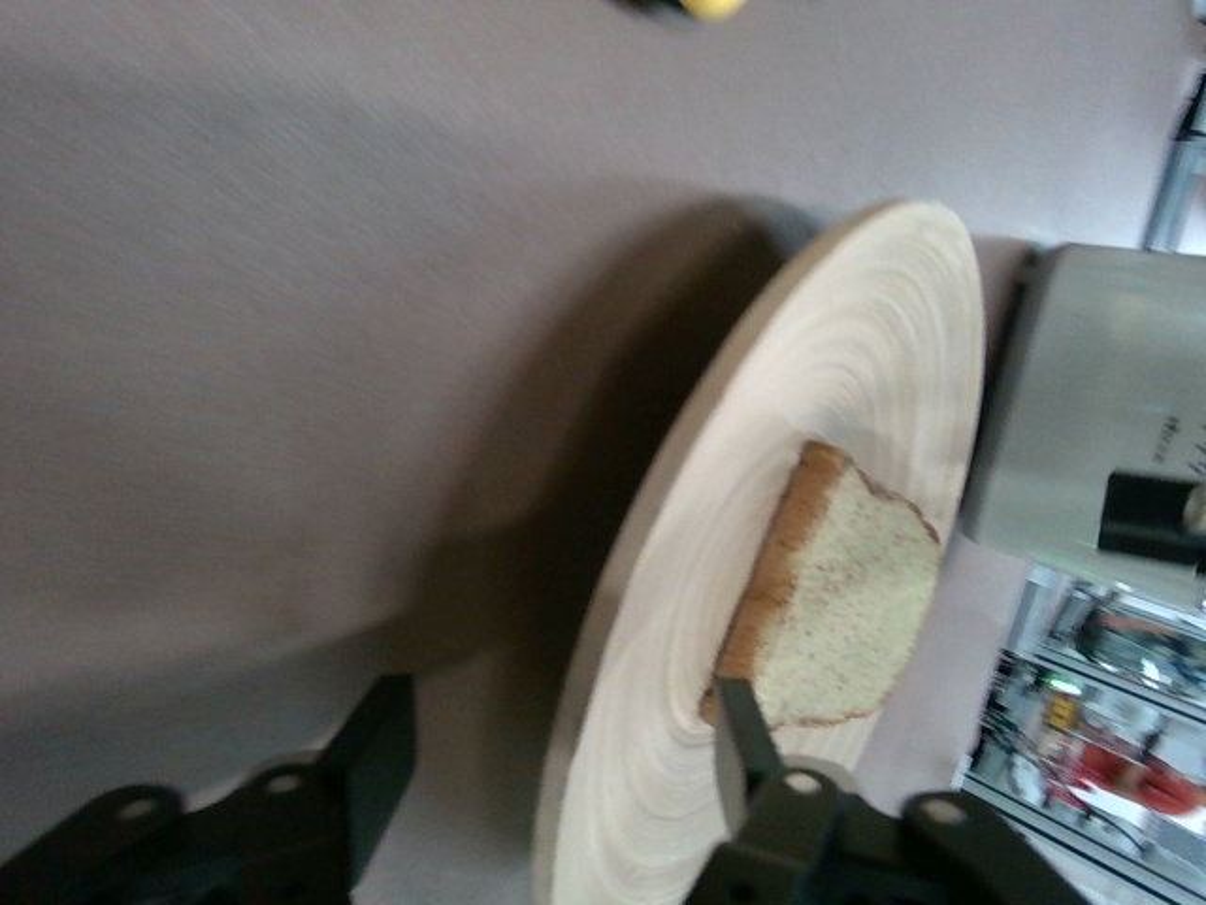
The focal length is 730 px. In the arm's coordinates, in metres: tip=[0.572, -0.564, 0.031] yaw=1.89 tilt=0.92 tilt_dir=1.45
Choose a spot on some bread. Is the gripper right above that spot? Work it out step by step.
Bread: at (839, 604)
Going straight down, the gripper lands at: (563, 736)
Error right in the image ≈ 0.155 m
Error up in the image ≈ -0.051 m (measured parallel to the ground, though from here the point appears above the landing spot)
Image right, in the arm's axes = (cos(yaw), sin(yaw)) = (cos(1.89), sin(1.89)) = (-0.314, 0.949)
Image up, in the arm's axes = (-sin(yaw), cos(yaw)) = (-0.949, -0.314)
Move = error right × image right + error up × image up = 0.155 × (-0.314, 0.949) + (-0.051) × (-0.949, -0.314) = (0.000, 0.163) m
Target = tip + move = (0.572, -0.564) + (0.000, 0.163) = (0.572, -0.401) m
Length of the move = √(0.000² + 0.163²) = 0.163 m
Lined up (within 0.02 m)? 0.163 ≥ 0.02, so no
